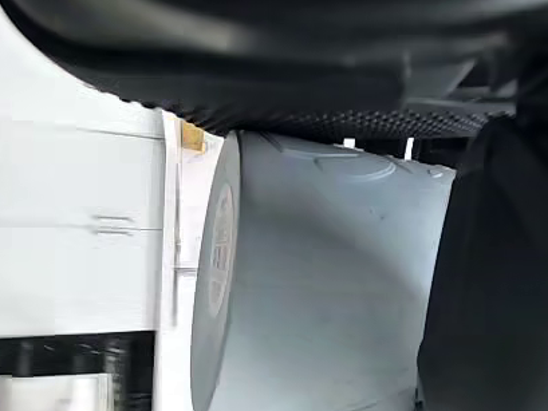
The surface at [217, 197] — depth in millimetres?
around 96 mm
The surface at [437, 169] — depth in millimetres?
around 83 mm
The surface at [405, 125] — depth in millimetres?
around 81 mm
